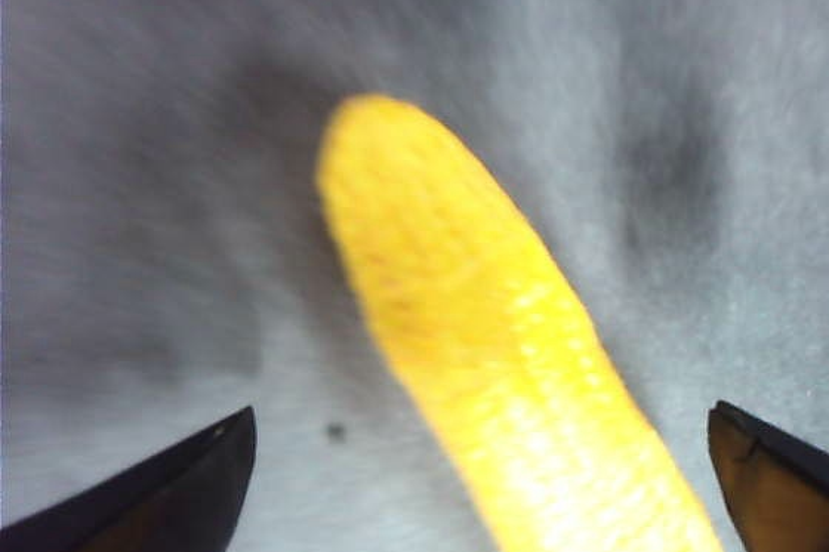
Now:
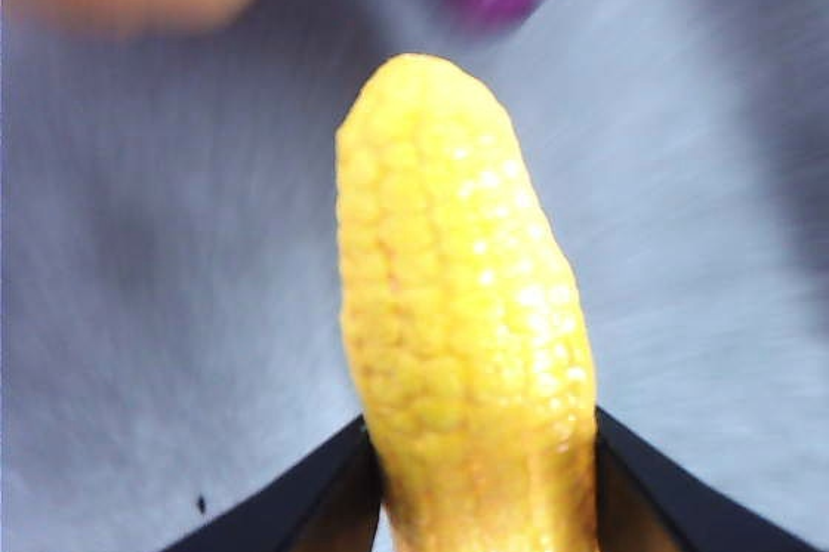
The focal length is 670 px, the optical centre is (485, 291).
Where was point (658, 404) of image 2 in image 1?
out of view
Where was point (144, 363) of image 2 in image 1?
[292, 266]
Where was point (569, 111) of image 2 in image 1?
[819, 22]
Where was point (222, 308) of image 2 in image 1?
hidden
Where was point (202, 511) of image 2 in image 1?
[336, 444]
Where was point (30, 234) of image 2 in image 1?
[176, 90]
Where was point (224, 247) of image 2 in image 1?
hidden
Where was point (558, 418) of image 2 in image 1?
moved
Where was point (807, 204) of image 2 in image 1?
out of view
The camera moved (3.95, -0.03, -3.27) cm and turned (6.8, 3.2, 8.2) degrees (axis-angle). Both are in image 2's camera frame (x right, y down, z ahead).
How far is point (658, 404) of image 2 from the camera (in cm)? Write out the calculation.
Match in image 1: out of view, so can't triangulate
Depth by eye ≈ 23.1 cm
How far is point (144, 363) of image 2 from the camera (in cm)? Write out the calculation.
Match in image 1: (292, 266)
Lens distortion: small
With the camera's turn undone = (292, 266) rotated by (-6.8, -3.2, -8.2) degrees = (254, 377)
Disparity in x = 254 - 144 = 110 px
Pixels from centre = 254 - 485 = -231 px
Depth = (focal length · move right - pixels from centre · move ahead) / disparity = (670 · 3.95 - (-231) · (-3.27)) / 110 = (2646.5 - 755.37) / 110 = 1891.13 / 110 = 17.2 cm
